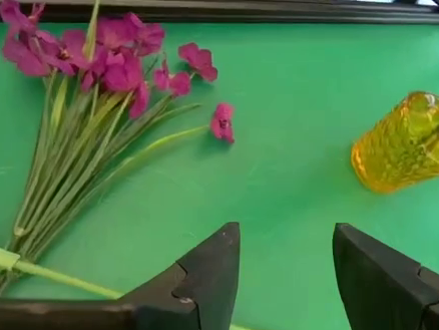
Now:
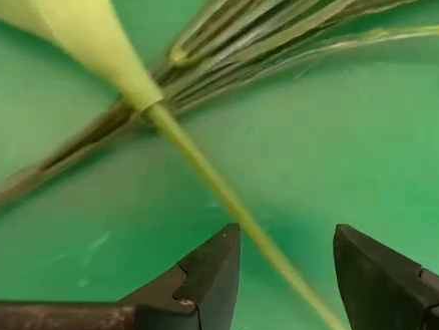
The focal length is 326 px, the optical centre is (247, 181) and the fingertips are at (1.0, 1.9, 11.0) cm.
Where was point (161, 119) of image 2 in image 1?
[26, 267]
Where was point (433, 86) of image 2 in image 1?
[182, 164]
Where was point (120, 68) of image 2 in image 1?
out of view
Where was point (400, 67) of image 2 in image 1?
[159, 164]
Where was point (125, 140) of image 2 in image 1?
[11, 290]
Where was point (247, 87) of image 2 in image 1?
[71, 222]
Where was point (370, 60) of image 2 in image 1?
[138, 170]
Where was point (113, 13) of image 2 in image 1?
out of view
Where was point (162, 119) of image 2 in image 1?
[27, 267]
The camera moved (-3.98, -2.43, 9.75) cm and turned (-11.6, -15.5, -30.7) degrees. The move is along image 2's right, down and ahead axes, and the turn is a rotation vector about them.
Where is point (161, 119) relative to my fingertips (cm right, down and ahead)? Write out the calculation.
Same point in image 1: (26, 267)
Lens distortion: small, but the parallax is too slight for a reliable depth
Depth ~ 10.2 cm
Right of the camera = (x - centre x) * depth / focal length = (161 - 247) * 10.2 / 326 = -2.7 cm
Down from the camera = (y - centre y) * depth / focal length = (119 - 181) * 10.2 / 326 = -1.9 cm
Offset = (right, down, depth) - fingertips = (-2.7, -1.9, 10.2) - (1.0, 1.9, 11.0) = (-3.7, -3.8, -0.8) cm
Between the fingers? no
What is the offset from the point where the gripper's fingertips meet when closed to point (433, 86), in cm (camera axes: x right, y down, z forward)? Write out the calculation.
Same point in image 1: (182, 164)
Lens distortion: small
With the camera's turn undone = (182, 164) rotated by (11.6, 15.5, 30.7) degrees = (302, 91)
Shift in x = 302 - 433 = -131 px
Pixels from centre = 302 - 247 = 55 px
Depth = (focal length * move right - pixels from centre * move ahead) / shift = (326 * (-3.98) - 55 * 9.75) / (-131) = (-1297.48 - 536.25) / (-131) = -1833.73 / (-131) = 14.0 cm
Right of the camera = (x - centre x) * depth / focal length = (433 - 247) * 14.0 / 326 = 8.0 cm
Down from the camera = (y - centre y) * depth / focal length = (86 - 181) * 14.0 / 326 = -4.1 cm
Offset = (right, down, depth) - fingertips = (8.0, -4.1, 14.0) - (1.0, 1.9, 11.0) = (7.0, -6.0, 3.0) cm
Between the fingers? no
